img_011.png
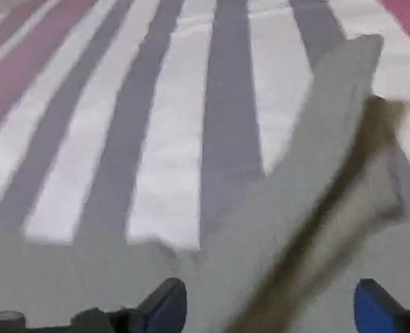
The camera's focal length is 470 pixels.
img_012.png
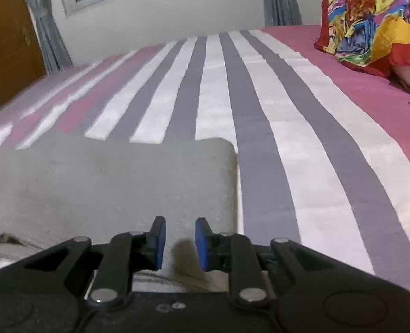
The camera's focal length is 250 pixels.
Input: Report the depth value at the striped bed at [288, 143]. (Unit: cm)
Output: 31
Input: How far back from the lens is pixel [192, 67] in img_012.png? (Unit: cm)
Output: 65
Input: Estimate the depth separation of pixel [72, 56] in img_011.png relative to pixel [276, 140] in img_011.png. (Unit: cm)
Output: 30
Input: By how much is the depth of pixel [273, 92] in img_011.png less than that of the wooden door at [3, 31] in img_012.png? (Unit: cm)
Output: 108
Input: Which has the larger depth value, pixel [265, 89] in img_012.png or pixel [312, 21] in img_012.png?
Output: pixel [312, 21] in img_012.png
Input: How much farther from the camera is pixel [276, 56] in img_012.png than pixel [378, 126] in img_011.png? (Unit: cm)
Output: 28
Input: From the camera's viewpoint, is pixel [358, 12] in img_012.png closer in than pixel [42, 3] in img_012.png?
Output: yep
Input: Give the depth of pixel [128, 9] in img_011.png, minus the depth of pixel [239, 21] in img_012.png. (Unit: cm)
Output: -90
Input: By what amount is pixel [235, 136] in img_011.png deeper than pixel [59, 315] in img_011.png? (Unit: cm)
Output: 10
